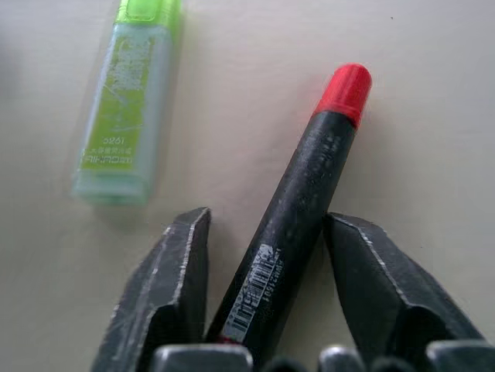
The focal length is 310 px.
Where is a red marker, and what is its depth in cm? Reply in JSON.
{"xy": [309, 186], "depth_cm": 9.3}
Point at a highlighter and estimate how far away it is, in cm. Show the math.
Position in the image: (128, 116)
Opposite edges: (96, 94), (163, 104)
Span in pixels = √((163 − 96)² + (104 − 94)²) = 68 px
Actual span ≈ 2.4 cm
Distance from the camera = focal length × actual span / span in pixels = 310 × 2.4 / 68 = 10.9 cm
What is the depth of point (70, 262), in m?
0.098
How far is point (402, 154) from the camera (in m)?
0.120
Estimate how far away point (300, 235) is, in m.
0.087
